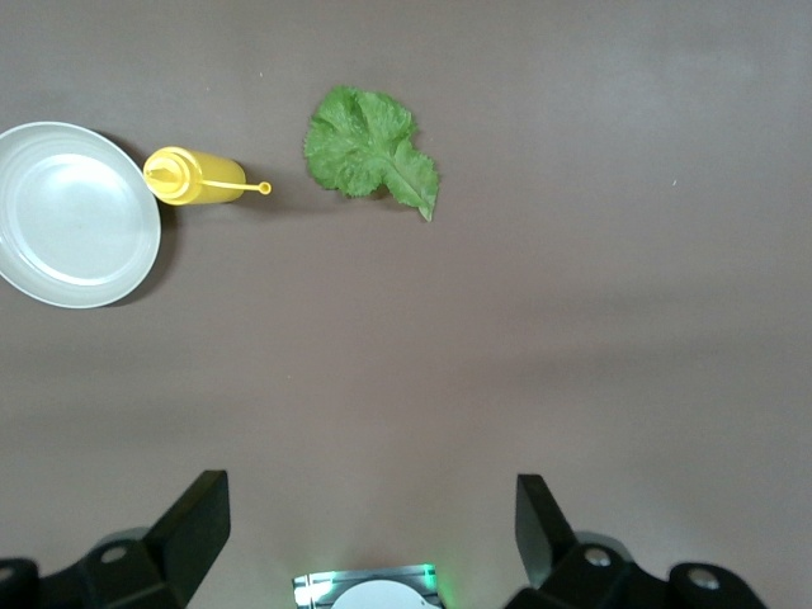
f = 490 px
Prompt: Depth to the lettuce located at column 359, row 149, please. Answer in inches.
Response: 21.0 in.

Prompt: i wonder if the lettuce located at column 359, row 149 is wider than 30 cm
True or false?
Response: False

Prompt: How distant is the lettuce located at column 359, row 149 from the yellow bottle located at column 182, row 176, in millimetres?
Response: Approximately 198 mm.

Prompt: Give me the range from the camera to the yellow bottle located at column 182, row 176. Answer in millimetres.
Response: Close to 400 mm.

